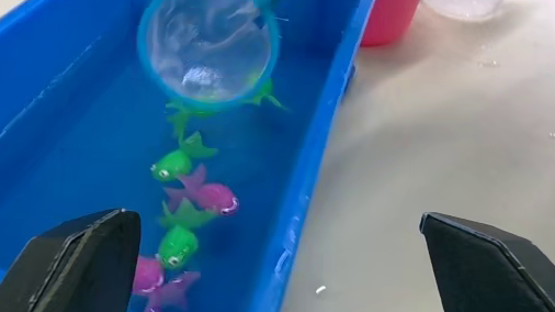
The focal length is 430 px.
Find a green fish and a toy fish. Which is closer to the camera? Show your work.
Green fish: pixel (177, 247), depth ≈ 19.8 cm
Toy fish: pixel (213, 196), depth ≈ 21.9 cm
Comparison: 19.8 < 21.9
Closer to the camera: green fish
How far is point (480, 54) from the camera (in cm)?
40.0
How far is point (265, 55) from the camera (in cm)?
22.3
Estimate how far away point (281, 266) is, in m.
0.151
